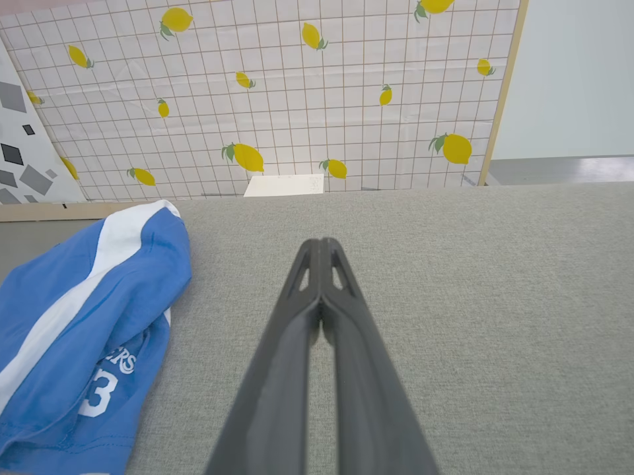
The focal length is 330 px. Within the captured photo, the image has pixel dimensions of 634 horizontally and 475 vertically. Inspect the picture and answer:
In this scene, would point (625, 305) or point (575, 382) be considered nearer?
point (575, 382)

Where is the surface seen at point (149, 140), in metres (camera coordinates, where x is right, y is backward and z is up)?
(-0.469, -0.871, 0.274)

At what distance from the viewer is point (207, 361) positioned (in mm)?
238

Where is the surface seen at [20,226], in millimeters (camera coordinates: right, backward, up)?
(-1036, -1058, 37)

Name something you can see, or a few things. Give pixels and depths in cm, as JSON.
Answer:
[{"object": "shorts", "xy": [71, 343], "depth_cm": 20.7}]

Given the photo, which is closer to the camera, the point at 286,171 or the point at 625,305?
the point at 625,305

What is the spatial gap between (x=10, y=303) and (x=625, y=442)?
445 mm

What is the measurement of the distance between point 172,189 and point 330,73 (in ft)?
1.893

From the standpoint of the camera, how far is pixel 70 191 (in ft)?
3.209

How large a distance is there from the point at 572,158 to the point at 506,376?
1.156 metres

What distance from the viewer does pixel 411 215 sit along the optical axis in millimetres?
373

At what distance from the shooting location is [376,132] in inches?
33.51

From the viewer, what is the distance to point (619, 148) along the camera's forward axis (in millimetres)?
1027

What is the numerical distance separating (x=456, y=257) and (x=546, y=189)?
0.223 metres

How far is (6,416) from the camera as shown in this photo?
18.3cm

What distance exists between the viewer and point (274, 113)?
82.1 cm

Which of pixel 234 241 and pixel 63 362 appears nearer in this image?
pixel 63 362

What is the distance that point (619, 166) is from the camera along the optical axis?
1.069 meters
